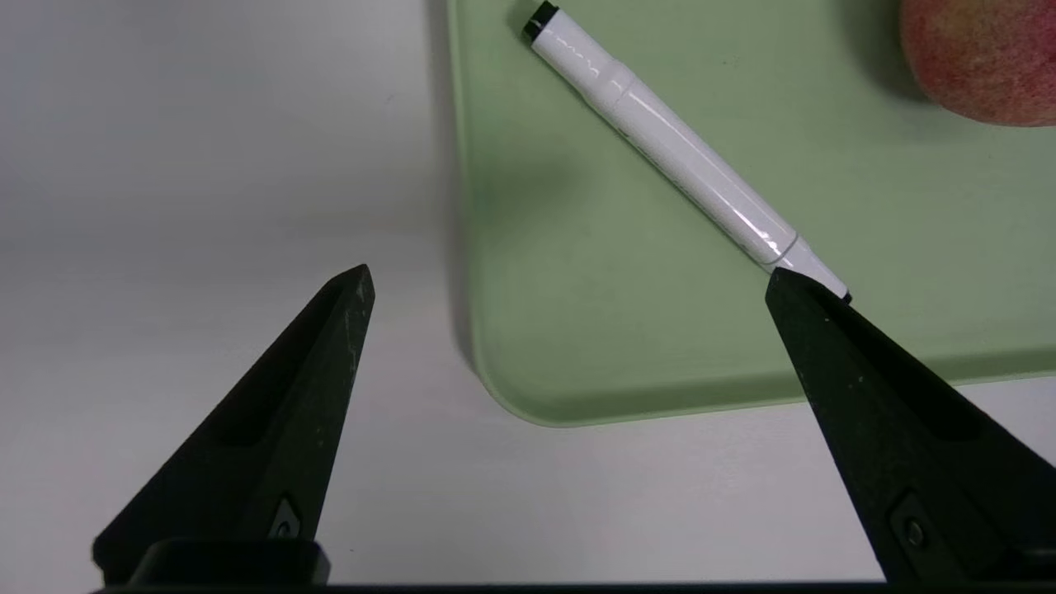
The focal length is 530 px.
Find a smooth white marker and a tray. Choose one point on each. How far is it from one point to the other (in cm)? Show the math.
Smooth white marker: pixel (603, 79), depth: about 16.5 cm
Tray: pixel (624, 332), depth: about 20.2 cm
Gap across the image: about 8.2 cm
Depth gap = 20.2 - 16.5 = 3.7 cm
Straight-line distance = sqrt(gap across the image^2 + depth gap^2) = sqrt(8.2^2 + 3.7^2) = 9.0 cm
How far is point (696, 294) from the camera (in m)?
0.202
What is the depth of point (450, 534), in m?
0.218
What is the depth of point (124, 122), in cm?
16.5
